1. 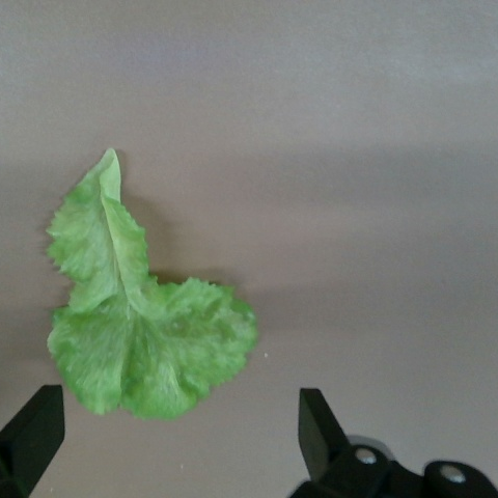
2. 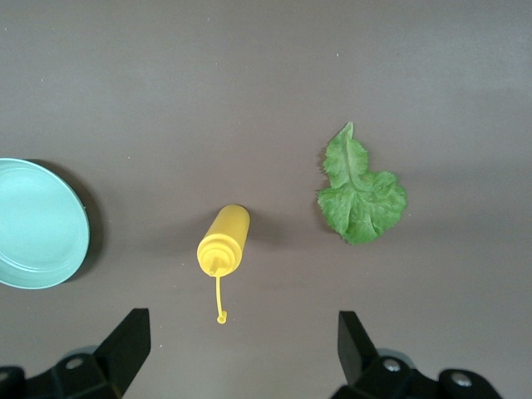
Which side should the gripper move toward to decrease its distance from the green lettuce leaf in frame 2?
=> right
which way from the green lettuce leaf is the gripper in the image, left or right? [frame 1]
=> right
